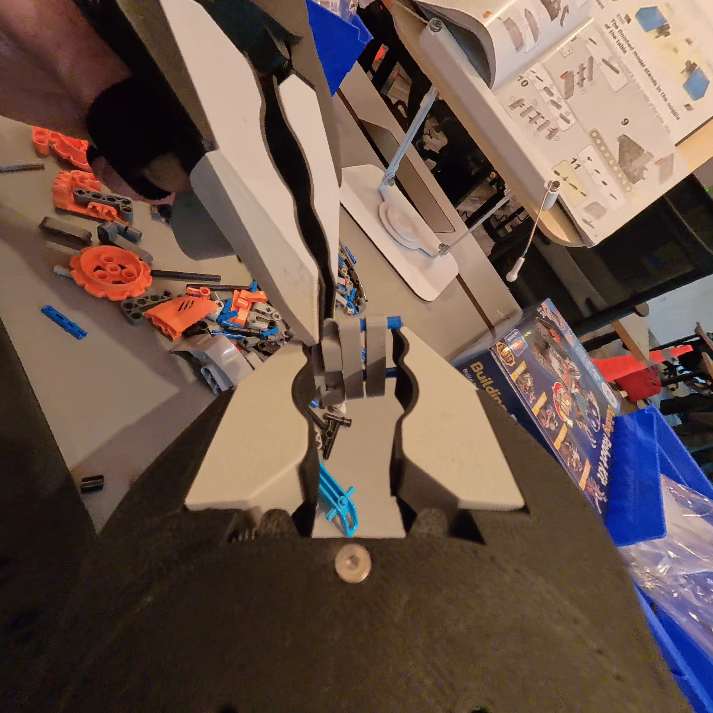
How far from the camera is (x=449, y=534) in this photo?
0.064 meters

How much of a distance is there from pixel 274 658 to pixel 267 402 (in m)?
0.056

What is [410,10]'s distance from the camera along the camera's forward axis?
291 millimetres

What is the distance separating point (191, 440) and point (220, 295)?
0.189 metres

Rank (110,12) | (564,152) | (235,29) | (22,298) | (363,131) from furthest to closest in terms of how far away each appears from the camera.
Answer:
1. (363,131)
2. (564,152)
3. (22,298)
4. (235,29)
5. (110,12)

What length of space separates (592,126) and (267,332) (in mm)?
377

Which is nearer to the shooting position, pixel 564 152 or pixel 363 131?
pixel 564 152

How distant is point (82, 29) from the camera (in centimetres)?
8.2

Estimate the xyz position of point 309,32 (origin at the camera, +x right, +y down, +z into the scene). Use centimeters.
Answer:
(-2.0, -13.7, 12.6)

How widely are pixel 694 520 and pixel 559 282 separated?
1059 mm

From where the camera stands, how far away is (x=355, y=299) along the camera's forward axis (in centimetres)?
32.6

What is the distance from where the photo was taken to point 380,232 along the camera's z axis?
413mm

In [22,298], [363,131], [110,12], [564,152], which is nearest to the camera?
[110,12]

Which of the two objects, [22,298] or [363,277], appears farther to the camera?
[363,277]

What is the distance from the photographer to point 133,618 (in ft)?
0.142

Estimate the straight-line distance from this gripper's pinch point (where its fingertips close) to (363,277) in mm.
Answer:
217

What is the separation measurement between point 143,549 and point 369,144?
62.5 cm

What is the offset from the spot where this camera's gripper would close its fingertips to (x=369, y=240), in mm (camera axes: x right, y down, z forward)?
(17, -139, 243)

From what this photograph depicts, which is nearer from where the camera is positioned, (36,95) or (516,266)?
(36,95)

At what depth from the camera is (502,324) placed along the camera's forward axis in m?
0.485

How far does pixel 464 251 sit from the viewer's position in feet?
1.847

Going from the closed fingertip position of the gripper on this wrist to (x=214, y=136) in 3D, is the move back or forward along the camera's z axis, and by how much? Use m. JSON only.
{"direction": "back", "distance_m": 0.072}

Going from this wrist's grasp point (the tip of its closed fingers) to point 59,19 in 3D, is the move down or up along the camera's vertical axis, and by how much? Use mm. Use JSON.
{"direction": "up", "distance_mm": 76}

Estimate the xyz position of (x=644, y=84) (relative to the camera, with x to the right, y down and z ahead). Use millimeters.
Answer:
(288, -272, 299)

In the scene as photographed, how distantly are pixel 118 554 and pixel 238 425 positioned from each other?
3.3 centimetres

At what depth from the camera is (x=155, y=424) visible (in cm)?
17.7

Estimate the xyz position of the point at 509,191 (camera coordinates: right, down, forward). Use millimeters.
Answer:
(171, -184, 335)
